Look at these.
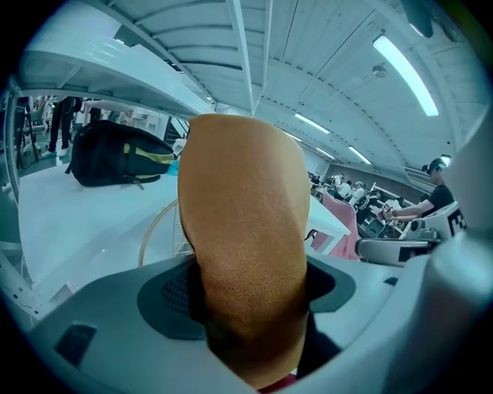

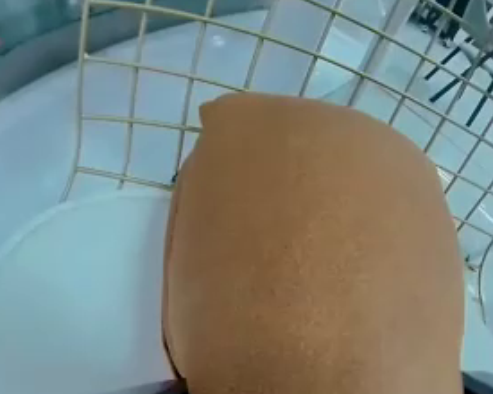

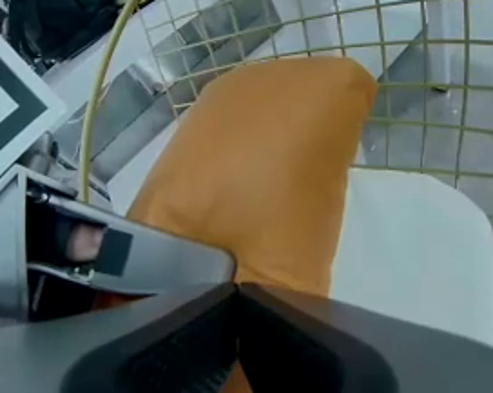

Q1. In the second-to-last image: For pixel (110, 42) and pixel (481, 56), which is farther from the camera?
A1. pixel (110, 42)

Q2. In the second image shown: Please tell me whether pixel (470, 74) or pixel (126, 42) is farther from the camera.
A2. pixel (126, 42)

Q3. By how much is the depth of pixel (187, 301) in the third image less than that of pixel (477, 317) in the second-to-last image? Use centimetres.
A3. 8.1 cm

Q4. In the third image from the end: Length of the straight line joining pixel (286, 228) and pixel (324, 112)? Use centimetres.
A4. 409.6 cm

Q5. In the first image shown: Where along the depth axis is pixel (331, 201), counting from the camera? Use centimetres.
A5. 99.1 cm

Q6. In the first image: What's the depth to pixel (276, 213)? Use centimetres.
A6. 7.1 cm

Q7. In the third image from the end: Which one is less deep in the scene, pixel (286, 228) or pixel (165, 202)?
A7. pixel (286, 228)

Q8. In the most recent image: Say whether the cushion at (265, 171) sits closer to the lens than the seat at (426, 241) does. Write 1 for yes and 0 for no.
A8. 1

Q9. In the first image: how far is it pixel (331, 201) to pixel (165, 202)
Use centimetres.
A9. 127.6 cm

